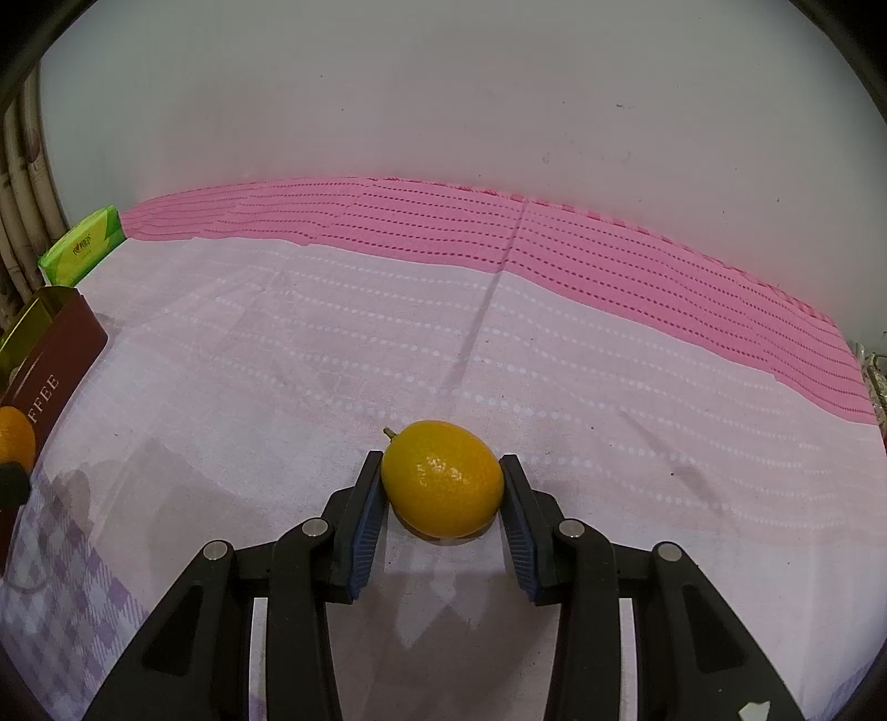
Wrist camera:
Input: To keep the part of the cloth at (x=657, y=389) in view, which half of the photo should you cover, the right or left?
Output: Left.
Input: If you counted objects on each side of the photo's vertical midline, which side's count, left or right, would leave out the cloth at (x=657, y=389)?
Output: Left.
